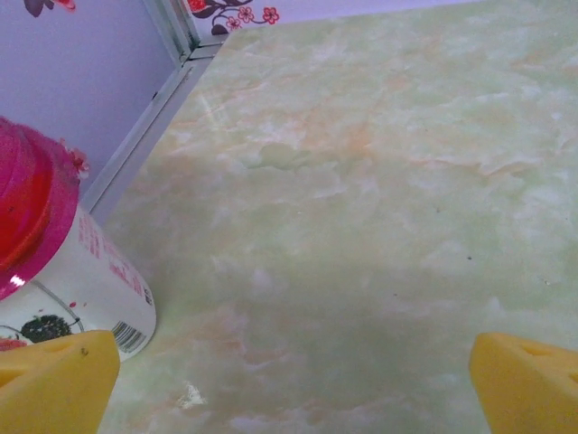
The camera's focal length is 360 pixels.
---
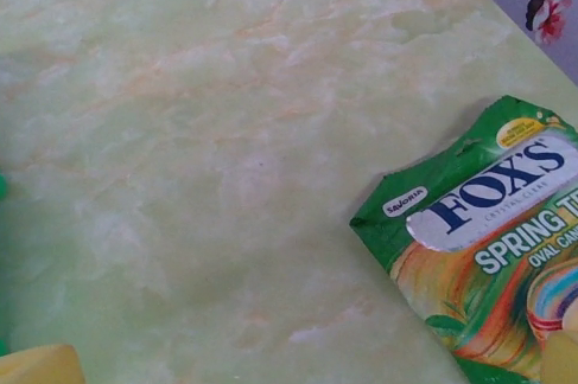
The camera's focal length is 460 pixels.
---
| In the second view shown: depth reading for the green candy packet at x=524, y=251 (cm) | 19.7 |
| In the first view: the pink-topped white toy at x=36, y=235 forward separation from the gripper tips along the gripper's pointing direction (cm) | 2.4 |
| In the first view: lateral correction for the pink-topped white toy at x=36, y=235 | left |
